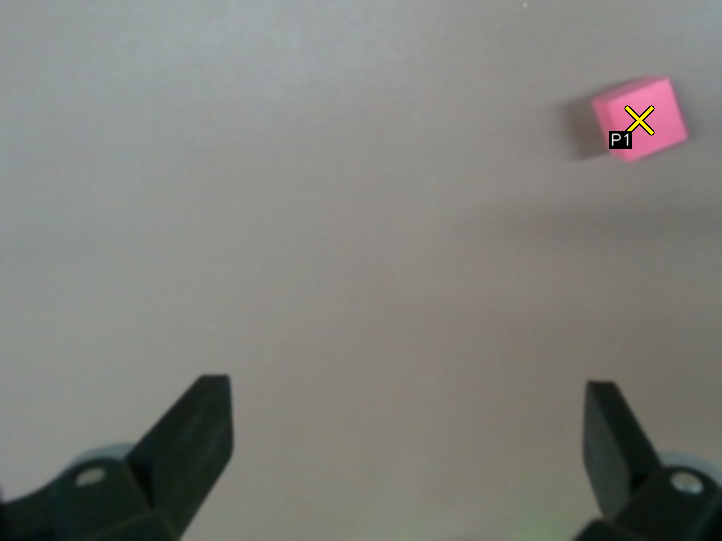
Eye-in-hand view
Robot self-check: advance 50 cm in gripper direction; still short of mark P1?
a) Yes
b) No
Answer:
b
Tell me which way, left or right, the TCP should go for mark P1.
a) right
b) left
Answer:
a
